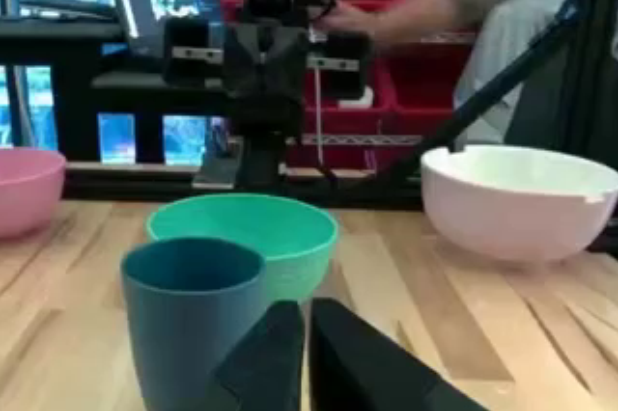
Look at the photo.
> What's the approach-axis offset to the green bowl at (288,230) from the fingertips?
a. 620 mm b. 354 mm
b.
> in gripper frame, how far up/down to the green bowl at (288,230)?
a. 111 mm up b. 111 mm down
b.
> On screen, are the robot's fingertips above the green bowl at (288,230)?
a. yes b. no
b.
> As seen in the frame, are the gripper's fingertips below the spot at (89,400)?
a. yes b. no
b.
